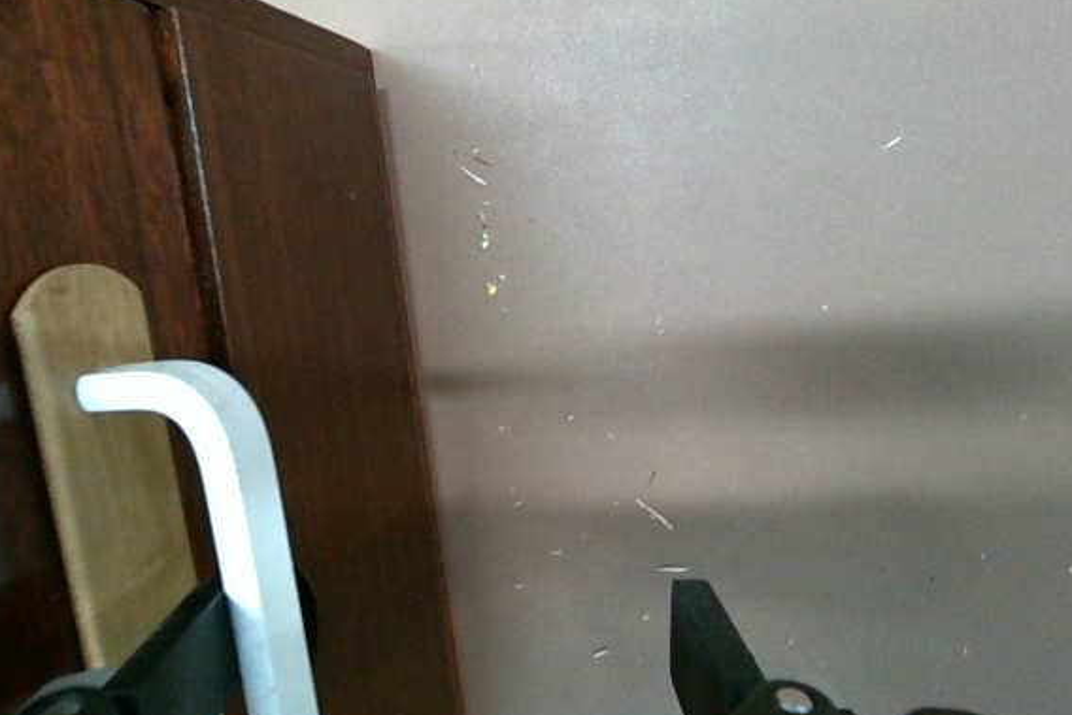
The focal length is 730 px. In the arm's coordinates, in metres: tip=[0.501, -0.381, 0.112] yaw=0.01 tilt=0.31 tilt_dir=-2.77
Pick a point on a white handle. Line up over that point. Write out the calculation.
White handle: pixel (234, 531)
Going straight down, the gripper lands at: (569, 429)
Offset right in the picture ≈ -0.031 m
Offset up in the picture ≈ 0.031 m (as if seen from straight overhead; perspective puts the point's pixel below the landing spot)
Picture right, in the arm's axes = (cos(yaw), sin(yaw)) = (cos(0.01), sin(0.01)) = (1.000, 0.010)
Picture up, in the arm's axes = (-sin(yaw), cos(yaw)) = (-0.010, 1.000)
Move = offset right × picture right + offset up × picture up = -0.031 × (1.000, 0.010) + 0.031 × (-0.010, 1.000) = (-0.031, 0.031) m
Target = tip + move = (0.501, -0.381) + (-0.031, 0.031) = (0.470, -0.350) m
Distance to move = √((-0.031)² + 0.031²) = 0.044 m
Lined up already (within 0.02 m)? 0.044 ≥ 0.02, so no
